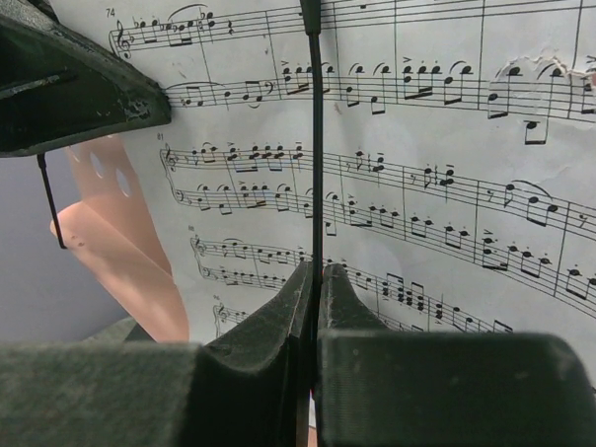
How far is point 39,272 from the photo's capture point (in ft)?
2.597

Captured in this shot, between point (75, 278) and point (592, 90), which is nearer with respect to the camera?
point (592, 90)

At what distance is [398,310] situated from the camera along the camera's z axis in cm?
15.0

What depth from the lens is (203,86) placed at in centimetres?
15.1

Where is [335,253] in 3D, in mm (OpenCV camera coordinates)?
(14, 11, 157)

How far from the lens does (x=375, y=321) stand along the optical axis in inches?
3.58

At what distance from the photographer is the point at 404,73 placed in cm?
11.2

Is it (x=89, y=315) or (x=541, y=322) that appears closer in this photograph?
(x=541, y=322)

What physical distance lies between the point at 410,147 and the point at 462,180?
0.017 m

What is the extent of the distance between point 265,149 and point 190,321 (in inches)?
4.59

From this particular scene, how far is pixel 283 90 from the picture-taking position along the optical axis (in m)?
0.138

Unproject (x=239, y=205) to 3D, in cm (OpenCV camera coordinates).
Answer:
(-2.3, -0.7, 17.5)

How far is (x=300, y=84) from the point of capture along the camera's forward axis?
133 millimetres

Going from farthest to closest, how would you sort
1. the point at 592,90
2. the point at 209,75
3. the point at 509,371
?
the point at 209,75
the point at 592,90
the point at 509,371

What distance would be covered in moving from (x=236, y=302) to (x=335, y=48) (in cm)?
12.7

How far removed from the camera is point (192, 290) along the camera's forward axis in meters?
0.217

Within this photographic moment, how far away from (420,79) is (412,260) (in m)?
0.057

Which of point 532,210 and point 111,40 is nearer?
point 532,210

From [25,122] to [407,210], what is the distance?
0.157 meters

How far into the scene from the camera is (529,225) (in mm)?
107

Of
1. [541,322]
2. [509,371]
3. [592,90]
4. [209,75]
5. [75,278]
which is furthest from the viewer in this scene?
[75,278]

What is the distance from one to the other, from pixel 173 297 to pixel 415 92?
218mm

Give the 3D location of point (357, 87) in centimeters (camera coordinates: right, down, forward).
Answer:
(1.7, -3.9, 12.2)
